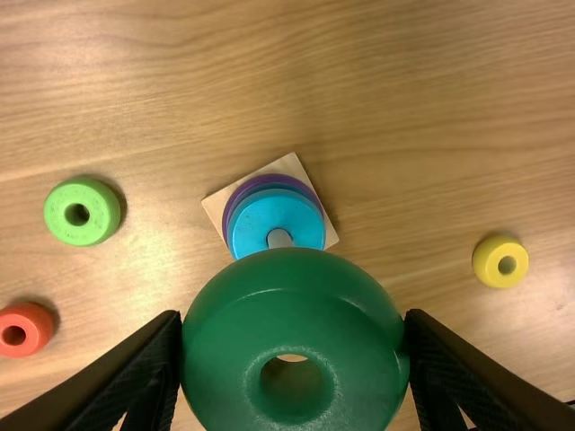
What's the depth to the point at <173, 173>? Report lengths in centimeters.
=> roughly 28.4 cm
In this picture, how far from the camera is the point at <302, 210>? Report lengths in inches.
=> roughly 8.9 in
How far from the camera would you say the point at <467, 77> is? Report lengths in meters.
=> roughly 0.301 m
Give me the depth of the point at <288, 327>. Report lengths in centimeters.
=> roughly 7.1 cm
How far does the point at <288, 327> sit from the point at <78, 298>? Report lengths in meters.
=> roughly 0.288 m
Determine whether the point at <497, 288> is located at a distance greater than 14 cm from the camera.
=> yes
